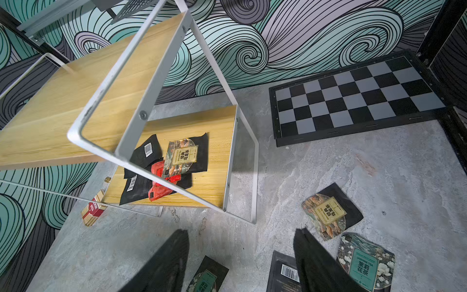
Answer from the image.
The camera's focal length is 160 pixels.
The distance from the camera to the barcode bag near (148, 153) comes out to 35.8 centimeters.
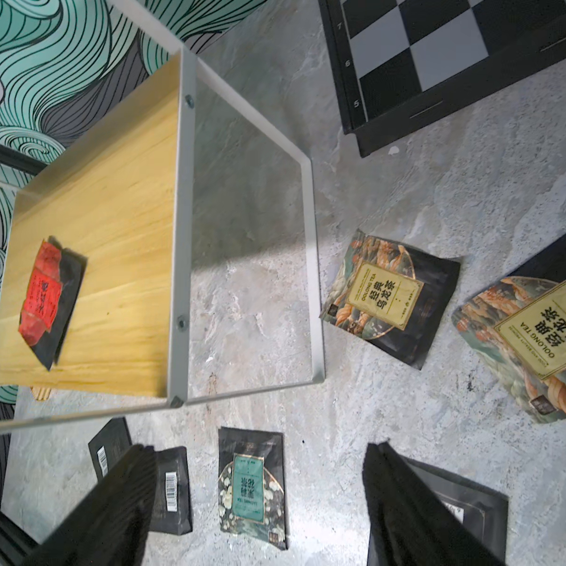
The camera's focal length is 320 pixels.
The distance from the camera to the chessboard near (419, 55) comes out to 22.8 centimeters.
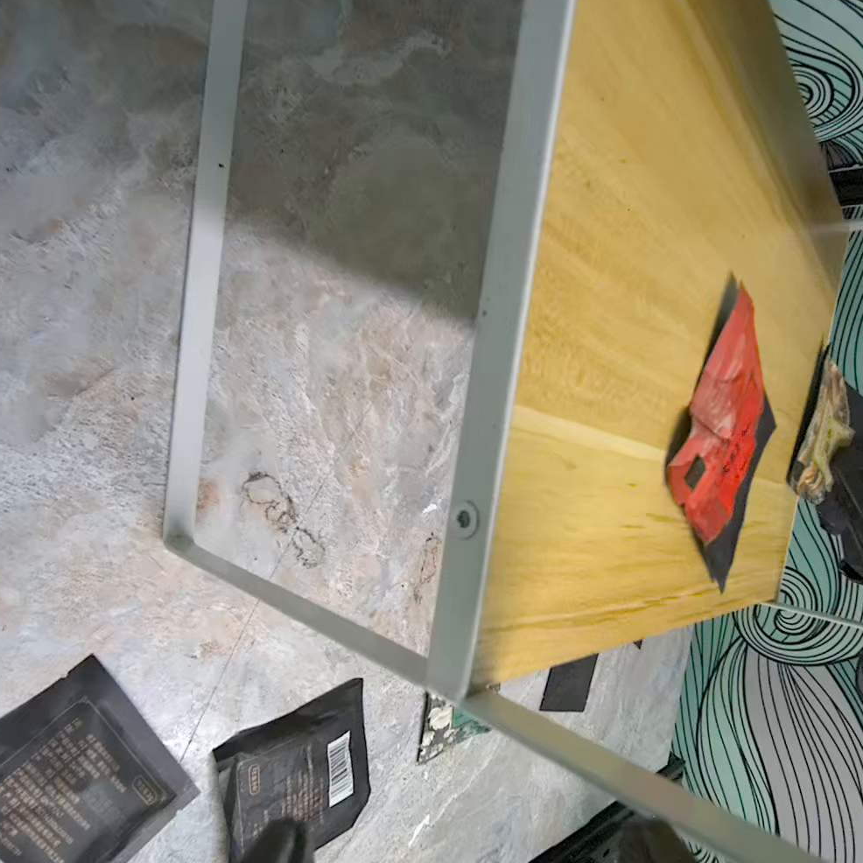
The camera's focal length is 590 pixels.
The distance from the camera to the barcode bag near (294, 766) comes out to 29.3 centimeters.
